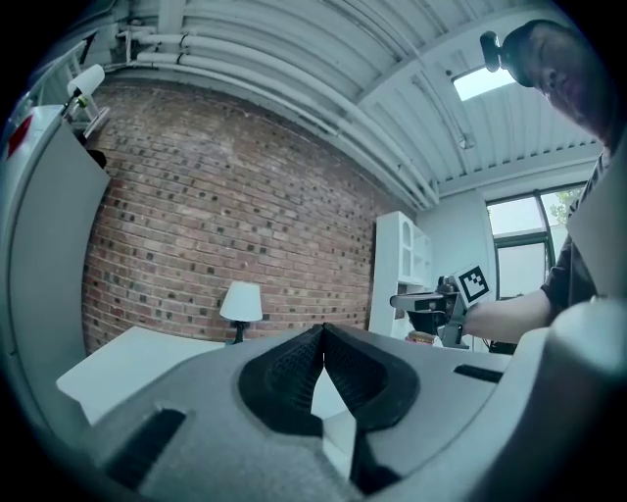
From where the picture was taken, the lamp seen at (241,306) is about 0.63 meters away.
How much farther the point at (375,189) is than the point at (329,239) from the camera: 0.45 meters.
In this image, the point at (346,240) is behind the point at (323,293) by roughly 0.17 meters.
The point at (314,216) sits 1.14 meters from the camera.
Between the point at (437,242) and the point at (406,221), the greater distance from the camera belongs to the point at (437,242).
